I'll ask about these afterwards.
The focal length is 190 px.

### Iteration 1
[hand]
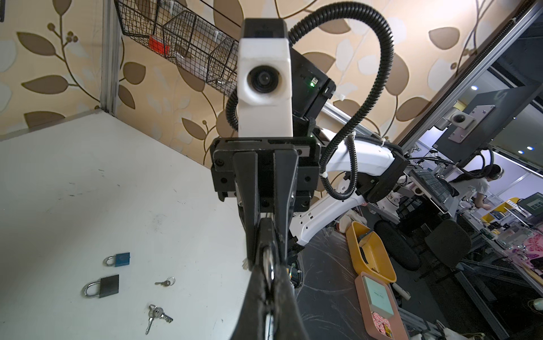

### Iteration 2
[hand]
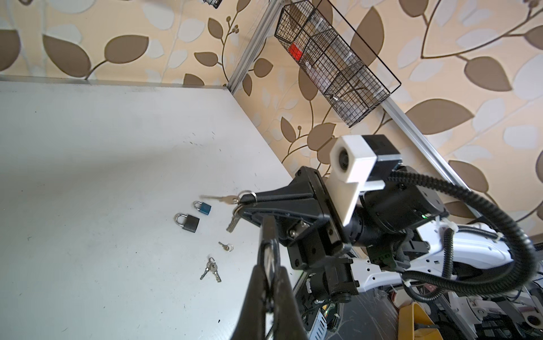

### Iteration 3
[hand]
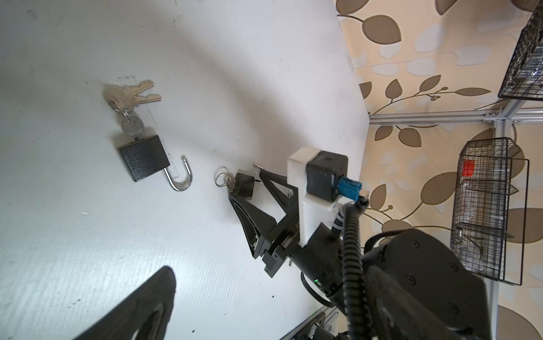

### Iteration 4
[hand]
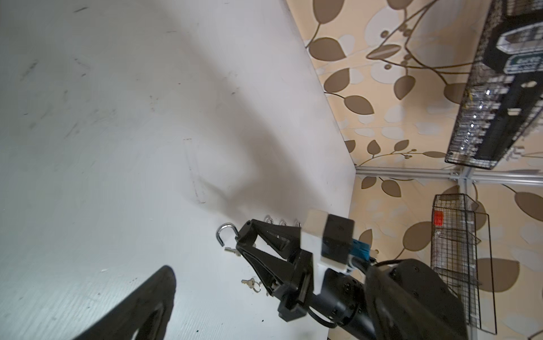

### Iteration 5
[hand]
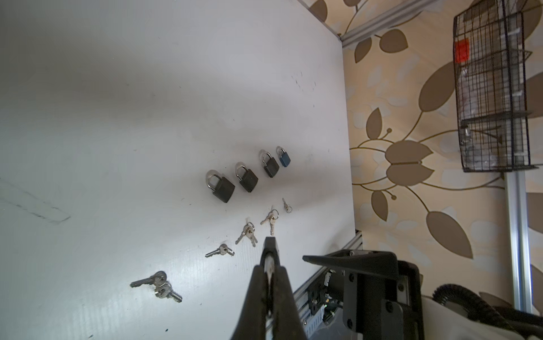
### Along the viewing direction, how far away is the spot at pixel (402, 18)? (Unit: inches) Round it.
25 inches

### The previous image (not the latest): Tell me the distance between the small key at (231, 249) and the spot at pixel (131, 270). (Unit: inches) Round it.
6 inches

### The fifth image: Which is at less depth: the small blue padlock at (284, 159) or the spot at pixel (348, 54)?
The small blue padlock at (284, 159)

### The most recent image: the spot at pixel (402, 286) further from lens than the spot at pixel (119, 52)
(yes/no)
No

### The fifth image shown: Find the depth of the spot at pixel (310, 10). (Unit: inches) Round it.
24 inches

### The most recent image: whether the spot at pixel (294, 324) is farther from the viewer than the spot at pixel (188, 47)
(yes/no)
No

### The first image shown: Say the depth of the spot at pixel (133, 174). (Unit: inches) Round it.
23 inches

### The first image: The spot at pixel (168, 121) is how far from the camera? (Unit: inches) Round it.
30 inches

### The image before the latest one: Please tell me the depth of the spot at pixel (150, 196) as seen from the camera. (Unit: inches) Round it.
9 inches

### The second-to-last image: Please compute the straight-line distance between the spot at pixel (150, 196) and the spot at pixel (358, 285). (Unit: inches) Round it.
11 inches

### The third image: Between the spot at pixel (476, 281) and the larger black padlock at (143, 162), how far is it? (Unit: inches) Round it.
10 inches

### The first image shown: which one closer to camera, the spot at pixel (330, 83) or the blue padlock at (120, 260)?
The spot at pixel (330, 83)

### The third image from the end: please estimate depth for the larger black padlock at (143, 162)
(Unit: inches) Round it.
6 inches

